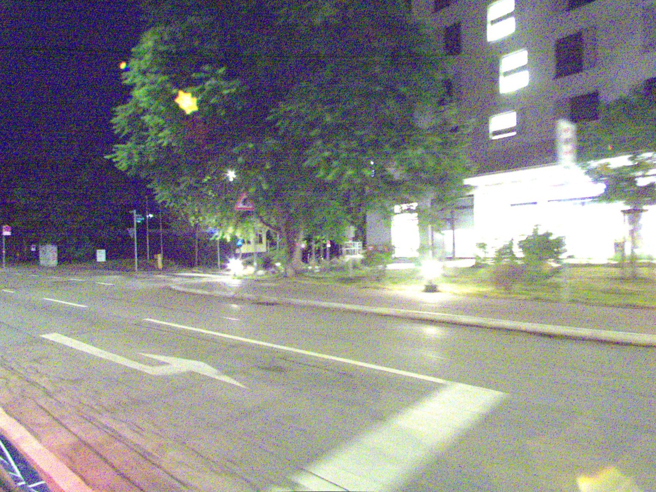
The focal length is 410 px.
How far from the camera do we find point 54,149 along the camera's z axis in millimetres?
33702

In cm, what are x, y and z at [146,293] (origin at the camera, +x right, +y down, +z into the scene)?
(-608, 153, 1369)

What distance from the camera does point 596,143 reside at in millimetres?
12888

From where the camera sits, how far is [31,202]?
28.7 meters

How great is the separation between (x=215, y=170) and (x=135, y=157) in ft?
8.49

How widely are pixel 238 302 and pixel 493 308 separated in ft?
20.5

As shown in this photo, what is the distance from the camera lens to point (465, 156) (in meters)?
11.0

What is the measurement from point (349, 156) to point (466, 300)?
4375 millimetres

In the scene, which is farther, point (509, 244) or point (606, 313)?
point (509, 244)

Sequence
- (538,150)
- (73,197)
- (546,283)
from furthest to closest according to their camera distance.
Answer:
(73,197)
(538,150)
(546,283)

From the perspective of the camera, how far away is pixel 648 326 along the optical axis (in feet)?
20.8

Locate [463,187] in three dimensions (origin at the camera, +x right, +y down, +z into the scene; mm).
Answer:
(4618, -1940, 13965)

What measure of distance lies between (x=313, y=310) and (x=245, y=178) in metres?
4.46

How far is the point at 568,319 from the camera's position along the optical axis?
23.0 feet

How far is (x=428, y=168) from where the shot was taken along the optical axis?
483 inches

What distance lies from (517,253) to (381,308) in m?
5.54

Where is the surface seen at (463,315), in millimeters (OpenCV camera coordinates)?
(2567, 1266, 7713)

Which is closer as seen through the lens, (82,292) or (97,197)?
(82,292)

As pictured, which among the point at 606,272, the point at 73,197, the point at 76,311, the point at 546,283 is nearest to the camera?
the point at 76,311

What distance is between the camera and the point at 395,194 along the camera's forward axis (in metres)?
14.9

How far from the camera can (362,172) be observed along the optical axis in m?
11.0

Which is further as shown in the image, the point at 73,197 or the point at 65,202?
the point at 73,197

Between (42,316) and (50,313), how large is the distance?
457 millimetres
